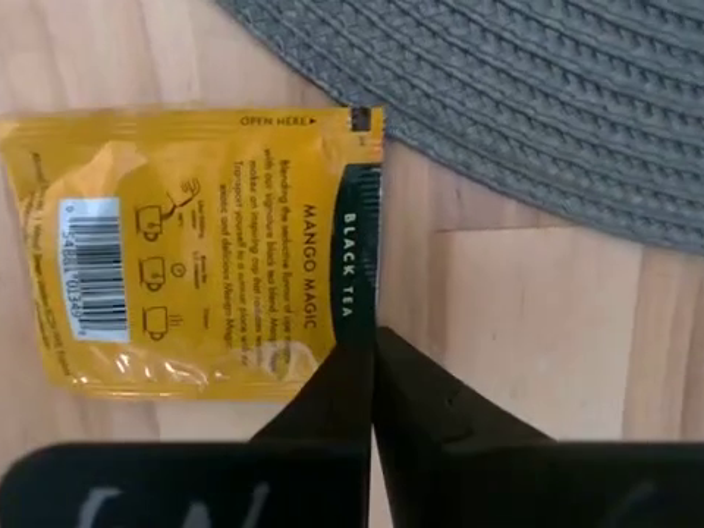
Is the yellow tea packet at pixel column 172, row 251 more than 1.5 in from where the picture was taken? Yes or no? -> Yes.
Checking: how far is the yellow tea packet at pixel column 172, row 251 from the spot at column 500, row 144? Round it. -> They're about 3 in apart.
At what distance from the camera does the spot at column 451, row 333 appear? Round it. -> Maybe 4 in.
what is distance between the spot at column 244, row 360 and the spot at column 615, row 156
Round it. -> roughly 3 in
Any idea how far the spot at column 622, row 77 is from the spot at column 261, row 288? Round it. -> The distance is about 3 in.
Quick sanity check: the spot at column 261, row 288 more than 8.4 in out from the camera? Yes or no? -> No.
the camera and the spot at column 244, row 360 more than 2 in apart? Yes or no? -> Yes.
